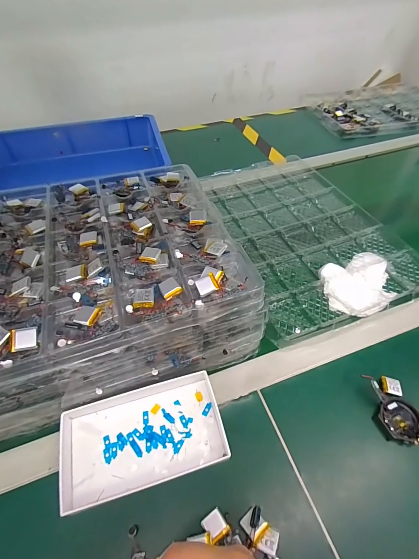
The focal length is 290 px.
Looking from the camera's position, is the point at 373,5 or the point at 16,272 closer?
the point at 16,272

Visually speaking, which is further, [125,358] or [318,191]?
[318,191]

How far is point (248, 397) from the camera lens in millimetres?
372

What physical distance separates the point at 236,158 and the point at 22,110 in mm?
1293

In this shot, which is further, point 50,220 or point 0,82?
point 0,82

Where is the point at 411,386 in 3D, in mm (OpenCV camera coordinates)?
(267, 141, 385)

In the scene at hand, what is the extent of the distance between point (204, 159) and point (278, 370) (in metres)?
0.583

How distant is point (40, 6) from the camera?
132.2 centimetres

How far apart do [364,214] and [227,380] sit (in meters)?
0.430

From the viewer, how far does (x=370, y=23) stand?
5.854 feet

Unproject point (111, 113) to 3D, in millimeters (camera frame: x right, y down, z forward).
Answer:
(-589, -1001, 1757)

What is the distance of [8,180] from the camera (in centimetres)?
75.0

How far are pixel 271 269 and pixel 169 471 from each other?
325 millimetres

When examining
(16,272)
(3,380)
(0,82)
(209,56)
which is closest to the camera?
(3,380)

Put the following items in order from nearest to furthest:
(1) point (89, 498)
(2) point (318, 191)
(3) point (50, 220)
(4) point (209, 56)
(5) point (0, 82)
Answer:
(1) point (89, 498)
(3) point (50, 220)
(2) point (318, 191)
(5) point (0, 82)
(4) point (209, 56)

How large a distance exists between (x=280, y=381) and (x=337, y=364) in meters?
0.084

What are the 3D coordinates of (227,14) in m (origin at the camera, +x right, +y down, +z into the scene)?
(0.097, -1.422, 1.566)

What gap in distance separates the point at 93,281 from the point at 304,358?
0.295 m

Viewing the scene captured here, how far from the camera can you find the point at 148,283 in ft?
1.089

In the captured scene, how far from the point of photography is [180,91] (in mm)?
1799

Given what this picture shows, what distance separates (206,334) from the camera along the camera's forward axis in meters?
0.337

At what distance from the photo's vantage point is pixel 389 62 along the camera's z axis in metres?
1.951

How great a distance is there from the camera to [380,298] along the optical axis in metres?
0.461
